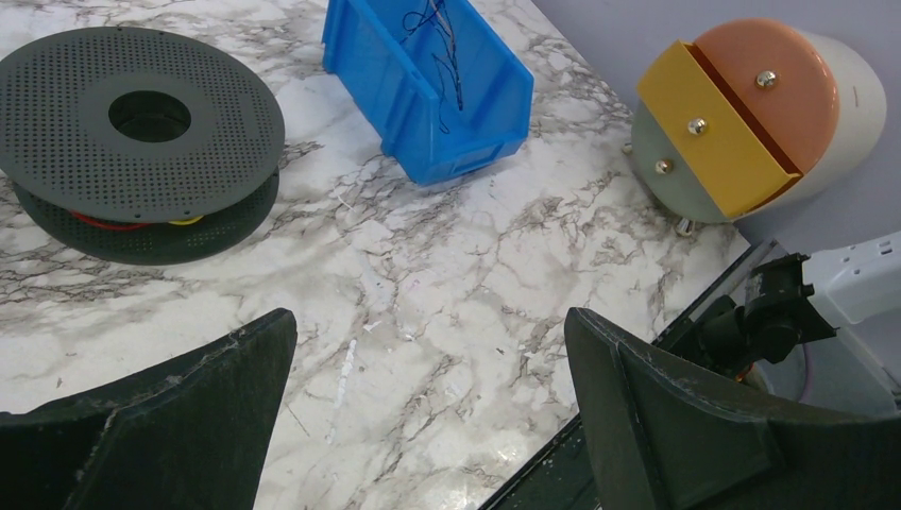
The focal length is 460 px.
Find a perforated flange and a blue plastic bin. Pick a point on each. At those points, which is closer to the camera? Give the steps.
Perforated flange: pixel (141, 124), depth ≈ 37.2 cm
Blue plastic bin: pixel (386, 37), depth ≈ 44.7 cm
Compare the depths: 37.2 < 44.7
Closer: perforated flange
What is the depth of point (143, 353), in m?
0.333
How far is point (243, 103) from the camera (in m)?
0.395
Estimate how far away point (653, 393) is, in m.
0.088
